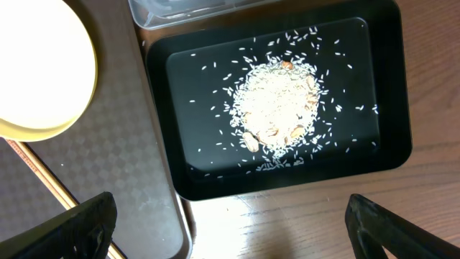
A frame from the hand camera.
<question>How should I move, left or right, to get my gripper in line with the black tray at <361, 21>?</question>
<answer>Right, that's it.</answer>
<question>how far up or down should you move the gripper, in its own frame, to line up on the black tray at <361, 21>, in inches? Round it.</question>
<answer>You'd move 3 inches up.</answer>
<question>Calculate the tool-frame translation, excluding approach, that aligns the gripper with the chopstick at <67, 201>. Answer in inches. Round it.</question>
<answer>You'd move 9 inches left and 6 inches down.</answer>
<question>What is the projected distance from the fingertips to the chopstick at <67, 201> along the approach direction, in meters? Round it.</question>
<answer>Something like 0.17 meters.</answer>
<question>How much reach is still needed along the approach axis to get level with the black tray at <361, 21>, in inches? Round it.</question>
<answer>9 inches.</answer>
